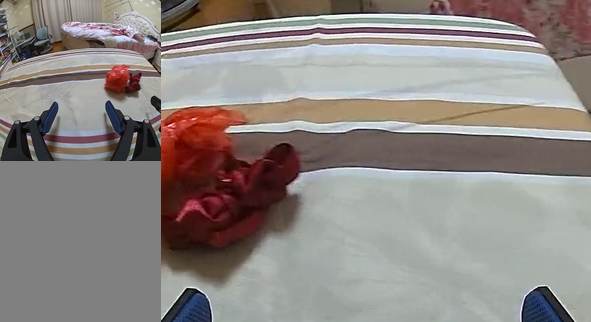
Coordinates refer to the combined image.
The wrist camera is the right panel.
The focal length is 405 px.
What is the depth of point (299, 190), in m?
0.182
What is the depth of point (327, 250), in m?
0.159
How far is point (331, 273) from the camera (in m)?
0.151
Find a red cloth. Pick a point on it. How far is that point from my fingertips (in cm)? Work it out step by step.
Where the fingertips would meet: at (371, 294), depth ≈ 12.9 cm
Red cloth: at (237, 200), depth ≈ 15.4 cm
Ahead = object depth - fingertip depth = 15.4 - 12.9 = 2.5 cm
Right of the fingertips ≈ -5.3 cm
Down from the fingertips ≈ -3.0 cm
Distance = sqrt(ahead^2 + right^2 + down^2) = sqrt(2.5^2 + (-5.3)^2 + (-3.0)^2) = 6.6 cm
